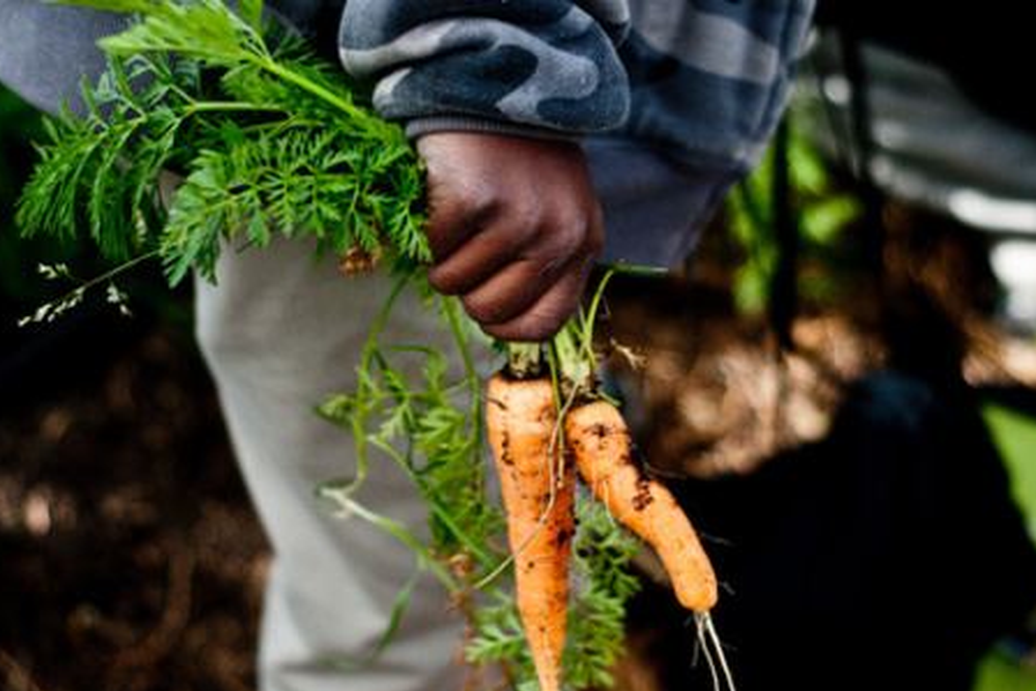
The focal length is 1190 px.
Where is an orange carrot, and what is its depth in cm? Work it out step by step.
Position in the image: (639, 500)
Endpoints: (574, 407), (713, 604)
Apparent span = sqrt((713 - 574)^2 + (604 - 407)^2) = 241 px
Physical span: about 10.5 cm
Depth = focal length * physical span / apparent span = 1190 * 10.5 / 241 = 51.8 cm
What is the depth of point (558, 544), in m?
0.55
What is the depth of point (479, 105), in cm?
41.0
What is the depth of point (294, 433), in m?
0.59
